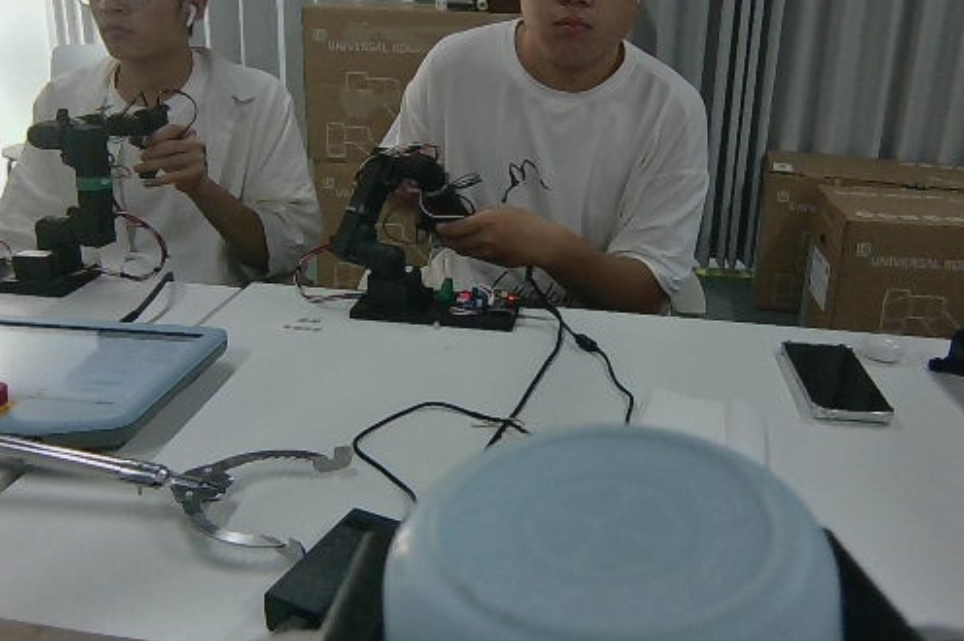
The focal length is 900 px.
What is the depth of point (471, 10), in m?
2.82
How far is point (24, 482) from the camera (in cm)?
73.9
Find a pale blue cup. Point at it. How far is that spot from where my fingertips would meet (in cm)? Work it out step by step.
Where the fingertips would meet: pixel (597, 572), depth ≈ 16.0 cm
Pale blue cup: pixel (589, 568), depth ≈ 11.1 cm
Forward = object depth - fingertip depth = 11.1 - 16.0 = -4.9 cm
Right of the fingertips ≈ -0.4 cm
Down from the fingertips ≈ -1.8 cm
Straight-line distance = sqrt(forward^2 + right^2 + down^2) = sqrt((-4.9)^2 + (-0.4)^2 + (-1.8)^2) = 5.2 cm
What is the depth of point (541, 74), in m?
1.33
